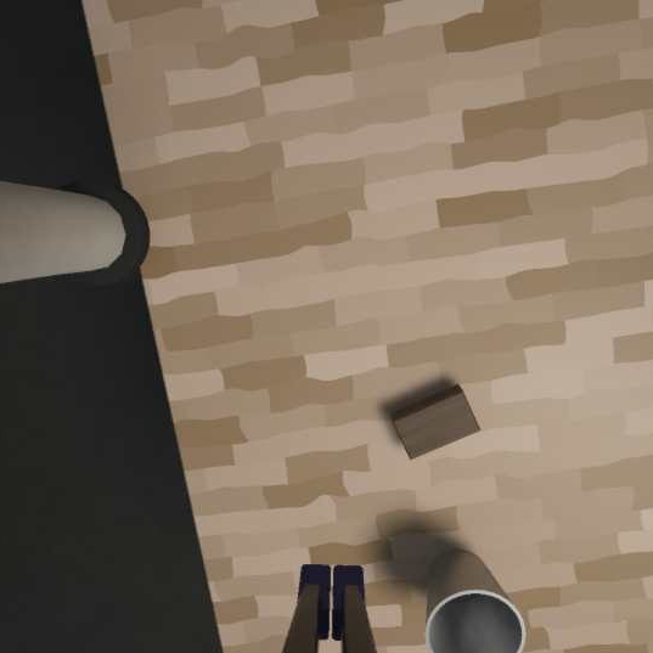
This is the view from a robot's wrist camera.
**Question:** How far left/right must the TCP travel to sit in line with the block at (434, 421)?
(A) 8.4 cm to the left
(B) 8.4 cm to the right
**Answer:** B

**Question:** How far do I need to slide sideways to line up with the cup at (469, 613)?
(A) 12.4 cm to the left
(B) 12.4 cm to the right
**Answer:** B

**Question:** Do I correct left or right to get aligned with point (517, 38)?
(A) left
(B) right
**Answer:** B

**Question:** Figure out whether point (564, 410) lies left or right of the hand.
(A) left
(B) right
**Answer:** B

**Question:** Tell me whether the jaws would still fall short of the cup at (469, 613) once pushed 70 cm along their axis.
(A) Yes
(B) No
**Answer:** B

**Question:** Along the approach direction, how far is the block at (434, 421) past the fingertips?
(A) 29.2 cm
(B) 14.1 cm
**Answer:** A

